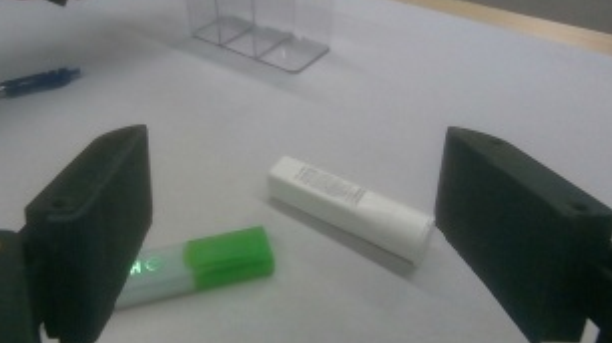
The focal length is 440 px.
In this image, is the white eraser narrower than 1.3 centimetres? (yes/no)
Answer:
no
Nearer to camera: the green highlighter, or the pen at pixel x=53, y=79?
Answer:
the green highlighter
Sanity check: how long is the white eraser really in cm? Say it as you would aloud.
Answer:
nine centimetres
